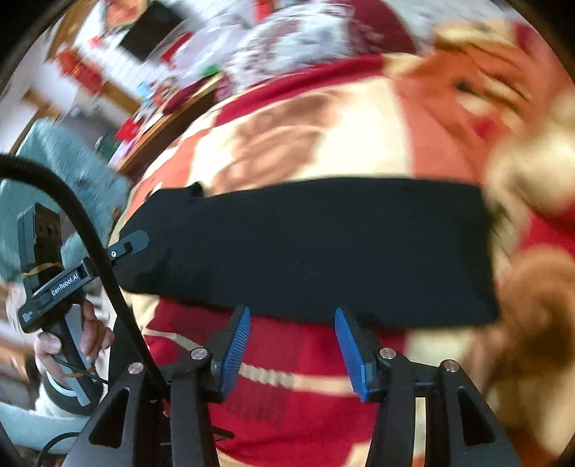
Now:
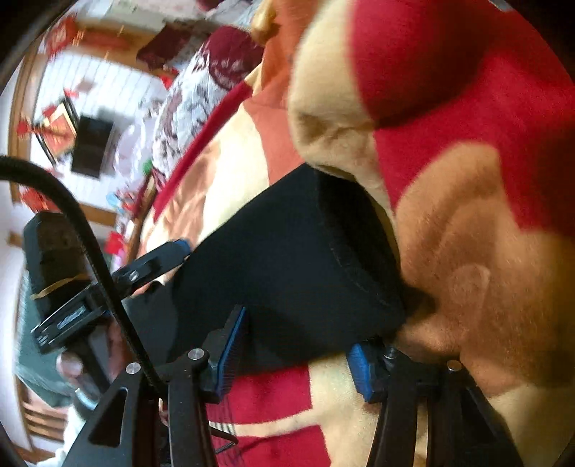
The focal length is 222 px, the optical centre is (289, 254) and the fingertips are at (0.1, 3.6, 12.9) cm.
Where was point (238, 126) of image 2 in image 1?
[376, 96]
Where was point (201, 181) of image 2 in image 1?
[312, 115]
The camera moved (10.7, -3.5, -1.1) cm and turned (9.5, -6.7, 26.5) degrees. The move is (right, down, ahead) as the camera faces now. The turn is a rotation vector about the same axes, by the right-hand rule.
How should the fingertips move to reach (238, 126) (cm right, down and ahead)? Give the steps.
Same point in image 1: (376, 96)
Lens distortion: too large to triangulate
Depth by eye ≈ 23.8 cm
Right of the camera ≈ -6.3 cm
Down from the camera ≈ -16.0 cm
From the fingertips = (right, down, depth) − fingertips = (-6.3, -16.0, 23.8) − (0.1, 3.6, 12.9) = (-6.4, -19.6, 10.9) cm
Between the fingers? no
